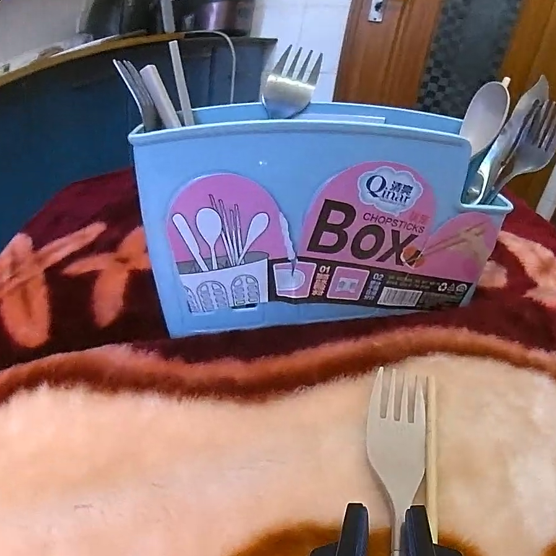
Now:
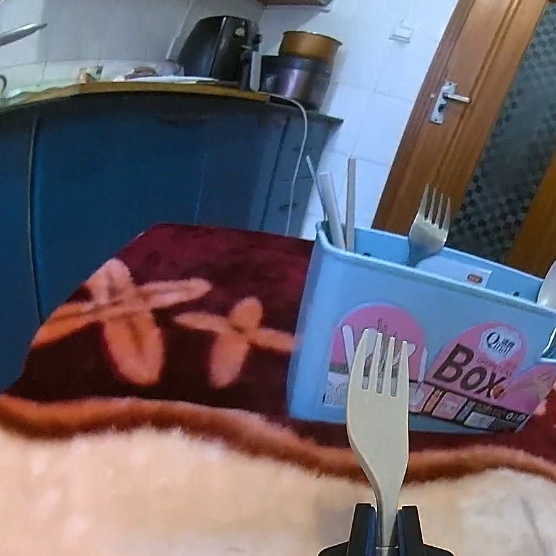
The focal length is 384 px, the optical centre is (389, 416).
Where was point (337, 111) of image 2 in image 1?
[269, 33]
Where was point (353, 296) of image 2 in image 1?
[171, 178]
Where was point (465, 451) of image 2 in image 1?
[381, 338]
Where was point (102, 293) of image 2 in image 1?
[5, 271]
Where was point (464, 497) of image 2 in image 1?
[371, 397]
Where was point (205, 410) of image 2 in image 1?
[72, 357]
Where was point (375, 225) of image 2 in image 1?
hidden
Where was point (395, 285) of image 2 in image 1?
[214, 148]
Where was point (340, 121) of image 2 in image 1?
[273, 41]
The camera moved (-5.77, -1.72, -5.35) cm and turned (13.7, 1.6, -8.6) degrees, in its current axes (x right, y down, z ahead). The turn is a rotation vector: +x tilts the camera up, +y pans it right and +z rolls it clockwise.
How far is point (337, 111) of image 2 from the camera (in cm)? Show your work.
In image 1: (269, 33)
Lens distortion: too large to triangulate
Depth ≈ 114.0 cm
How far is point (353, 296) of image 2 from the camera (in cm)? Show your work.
In image 1: (171, 178)
Lens distortion: too large to triangulate
Depth ≈ 18.1 cm
